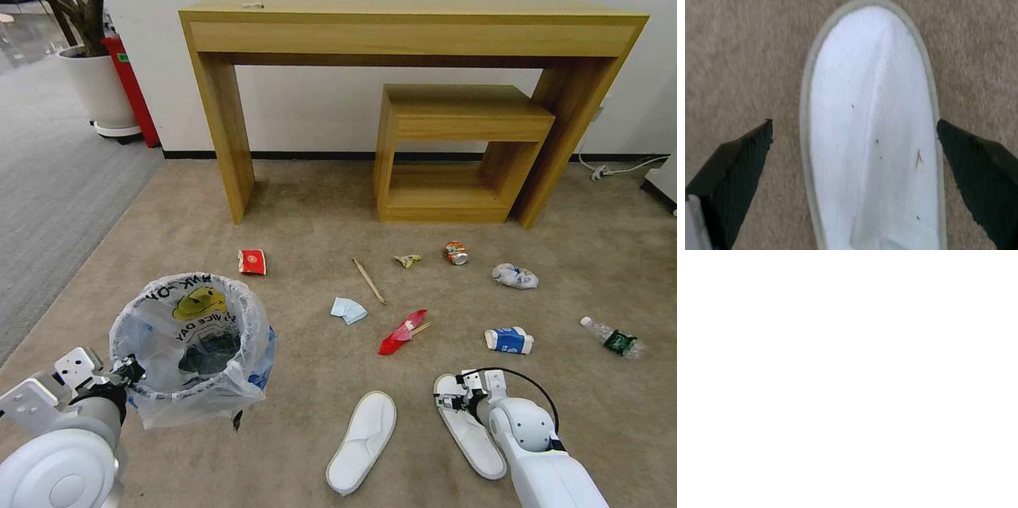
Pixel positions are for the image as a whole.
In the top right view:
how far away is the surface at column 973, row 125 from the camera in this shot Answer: 6.6 in from the camera.
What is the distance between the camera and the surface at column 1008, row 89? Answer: Depth: 6.8 in.
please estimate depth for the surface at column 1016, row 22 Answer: Around 7.1 in.
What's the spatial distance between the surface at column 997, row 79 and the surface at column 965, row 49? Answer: Around 1.3 in, point to point.
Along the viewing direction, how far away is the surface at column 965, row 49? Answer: About 6.9 in from the camera.
